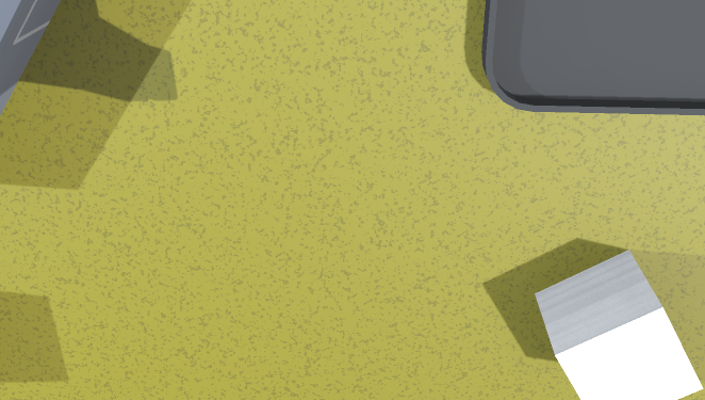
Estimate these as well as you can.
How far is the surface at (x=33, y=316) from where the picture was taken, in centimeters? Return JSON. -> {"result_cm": 29.1}
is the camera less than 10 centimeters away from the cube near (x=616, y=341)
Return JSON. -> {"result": false}
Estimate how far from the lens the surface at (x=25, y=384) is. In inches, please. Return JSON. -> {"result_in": 12.0}
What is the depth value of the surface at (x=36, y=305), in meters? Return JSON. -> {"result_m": 0.289}
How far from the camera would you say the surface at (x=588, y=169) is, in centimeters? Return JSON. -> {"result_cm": 25.8}
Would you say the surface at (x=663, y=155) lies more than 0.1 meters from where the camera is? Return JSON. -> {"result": true}
